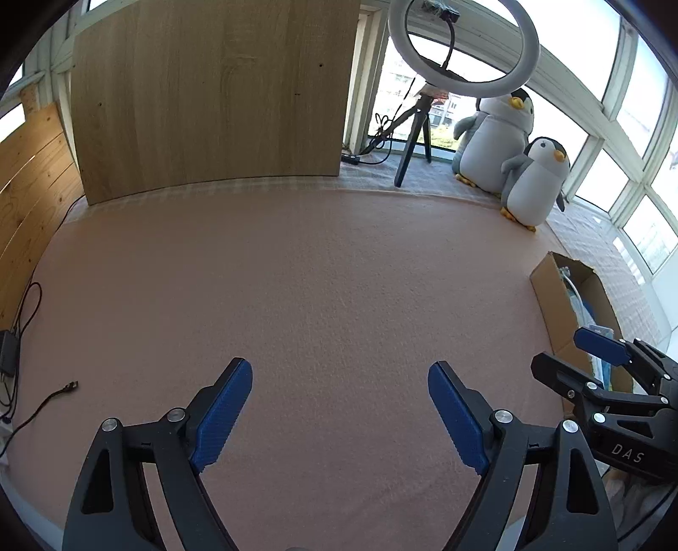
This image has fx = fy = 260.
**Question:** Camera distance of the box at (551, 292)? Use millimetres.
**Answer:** 304

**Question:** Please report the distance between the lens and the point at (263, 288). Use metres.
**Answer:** 0.28

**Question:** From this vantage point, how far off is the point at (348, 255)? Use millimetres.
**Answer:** 331

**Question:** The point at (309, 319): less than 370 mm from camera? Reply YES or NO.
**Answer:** YES

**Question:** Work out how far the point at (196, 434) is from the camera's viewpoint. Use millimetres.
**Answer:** 62

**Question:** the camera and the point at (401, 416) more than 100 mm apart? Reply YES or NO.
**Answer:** YES

